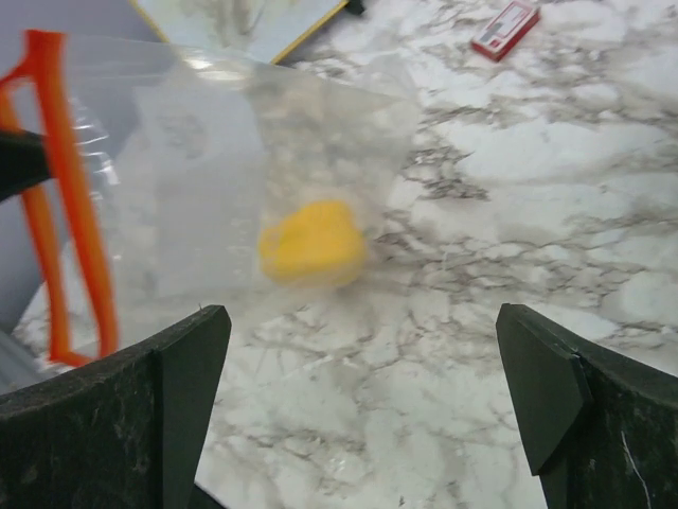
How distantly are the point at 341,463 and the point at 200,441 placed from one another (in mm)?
326

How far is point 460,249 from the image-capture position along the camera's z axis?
43.4cm

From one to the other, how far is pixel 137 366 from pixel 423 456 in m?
0.347

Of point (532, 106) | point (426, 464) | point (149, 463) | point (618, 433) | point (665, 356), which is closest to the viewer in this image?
point (618, 433)

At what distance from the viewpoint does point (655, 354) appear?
0.336 metres

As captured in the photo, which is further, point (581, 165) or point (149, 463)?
point (581, 165)

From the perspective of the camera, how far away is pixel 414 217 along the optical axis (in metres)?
0.467

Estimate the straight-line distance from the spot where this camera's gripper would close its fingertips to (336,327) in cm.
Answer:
32.1

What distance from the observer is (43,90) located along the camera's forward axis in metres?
0.190

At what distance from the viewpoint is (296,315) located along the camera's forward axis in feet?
1.607

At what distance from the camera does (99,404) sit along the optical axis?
0.084m

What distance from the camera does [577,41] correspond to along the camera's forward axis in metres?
0.452

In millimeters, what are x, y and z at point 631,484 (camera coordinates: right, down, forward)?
(46, 36, 68)

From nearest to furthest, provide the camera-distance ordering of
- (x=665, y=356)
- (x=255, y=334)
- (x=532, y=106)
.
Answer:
(x=665, y=356) → (x=532, y=106) → (x=255, y=334)

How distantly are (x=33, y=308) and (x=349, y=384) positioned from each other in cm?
49.8

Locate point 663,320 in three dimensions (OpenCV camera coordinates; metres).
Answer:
(0.260, 0.053, 0.341)

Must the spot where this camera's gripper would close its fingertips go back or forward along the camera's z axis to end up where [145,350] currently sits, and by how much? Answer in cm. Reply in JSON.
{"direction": "back", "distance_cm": 4.3}

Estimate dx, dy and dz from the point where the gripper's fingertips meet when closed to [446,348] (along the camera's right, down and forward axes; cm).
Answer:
(9.0, 6.6, 26.1)

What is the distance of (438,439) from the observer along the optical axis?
0.388m

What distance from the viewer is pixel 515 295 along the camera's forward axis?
0.398m

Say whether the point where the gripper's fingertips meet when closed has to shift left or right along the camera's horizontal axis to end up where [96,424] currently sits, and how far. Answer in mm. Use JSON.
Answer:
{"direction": "left", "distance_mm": 50}

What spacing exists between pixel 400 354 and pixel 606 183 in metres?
0.245

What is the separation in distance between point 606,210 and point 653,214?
0.037 m

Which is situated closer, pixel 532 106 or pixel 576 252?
pixel 576 252

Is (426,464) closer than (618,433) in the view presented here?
No

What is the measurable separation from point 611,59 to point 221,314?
18.45 inches

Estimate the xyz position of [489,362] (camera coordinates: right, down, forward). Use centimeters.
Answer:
(13.2, 9.4, 39.0)
